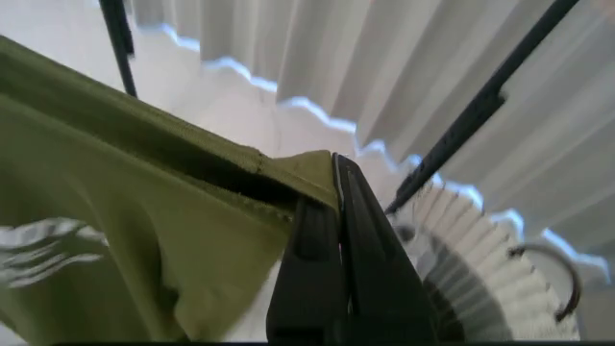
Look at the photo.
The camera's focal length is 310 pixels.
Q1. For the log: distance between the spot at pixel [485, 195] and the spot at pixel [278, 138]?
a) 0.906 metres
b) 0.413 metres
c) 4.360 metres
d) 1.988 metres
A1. a)

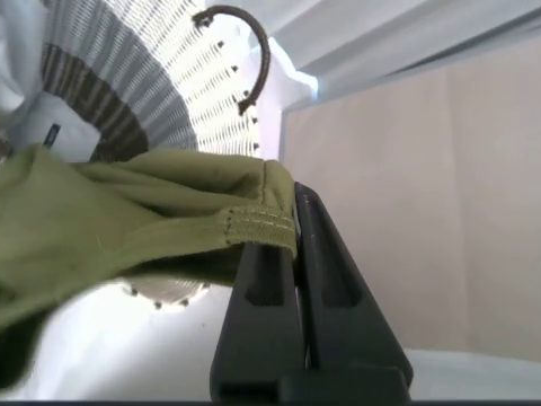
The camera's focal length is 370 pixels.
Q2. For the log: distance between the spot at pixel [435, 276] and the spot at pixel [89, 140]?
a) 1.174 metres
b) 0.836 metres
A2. b)

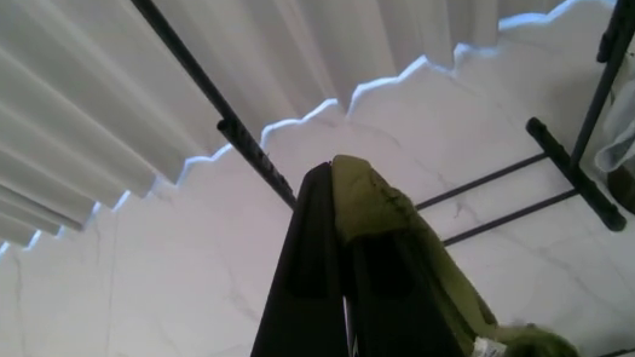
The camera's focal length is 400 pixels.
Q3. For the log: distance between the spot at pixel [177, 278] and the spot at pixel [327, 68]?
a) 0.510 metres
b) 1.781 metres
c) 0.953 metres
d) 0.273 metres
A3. c)

